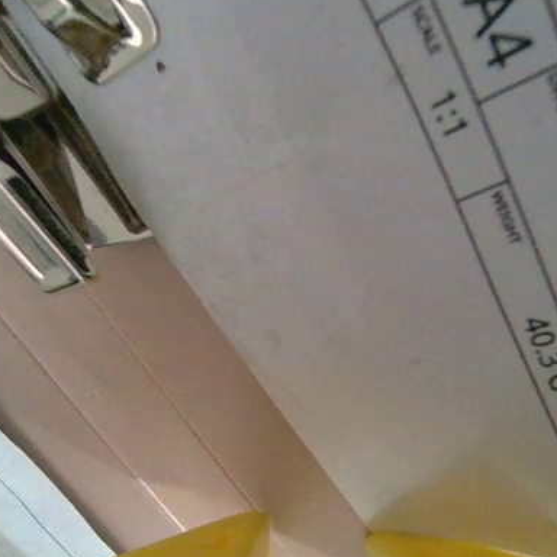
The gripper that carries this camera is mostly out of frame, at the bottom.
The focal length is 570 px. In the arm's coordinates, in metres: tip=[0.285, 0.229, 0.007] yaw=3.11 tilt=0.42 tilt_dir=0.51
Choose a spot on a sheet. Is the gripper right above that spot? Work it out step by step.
Sheet: pixel (444, 258)
Where the gripper would land: (331, 542)
Offset right in the image ≈ 0.012 m
Offset up in the image ≈ 0.057 m
Image right, in the arm's axes = (cos(yaw), sin(yaw)) = (cos(3.11), sin(3.11)) = (-1.000, 0.032)
Image up, in the arm's axes = (-sin(yaw), cos(yaw)) = (-0.032, -1.000)
Move = offset right * image right + offset up * image up = 0.012 * (-1.000, 0.032) + 0.057 * (-0.032, -1.000) = (-0.014, -0.057) m
Target = tip + move = (0.285, 0.229) + (-0.014, -0.057) = (0.271, 0.172) m
Length of the move = sqrt((-0.014)^2 + (-0.057)^2) = 0.059 m
Lined up (within 0.02 m)? 0.059 >= 0.02, so no
